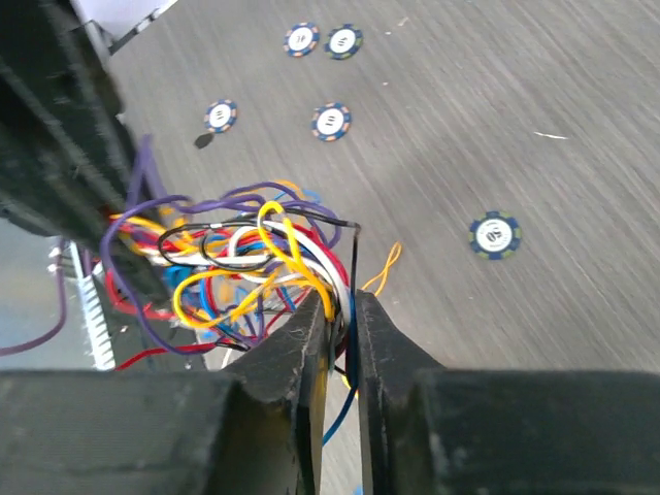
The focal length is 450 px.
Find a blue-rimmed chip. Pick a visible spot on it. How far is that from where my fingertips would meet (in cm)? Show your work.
Where the fingertips would meet: at (341, 299), depth ≈ 14.9 cm
Blue-rimmed chip: at (495, 231), depth ≈ 35.9 cm
Forward = object depth − fingertip depth = 35.9 − 14.9 = 21.0 cm
Right of the fingertips ≈ 11.9 cm
Down from the fingertips ≈ -3.1 cm
Distance = √(forward² + right² + down²) = √(21.0² + 11.9² + (-3.1)²) = 24.3 cm
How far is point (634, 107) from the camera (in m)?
0.343
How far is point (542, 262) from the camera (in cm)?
34.3
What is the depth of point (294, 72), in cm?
47.1
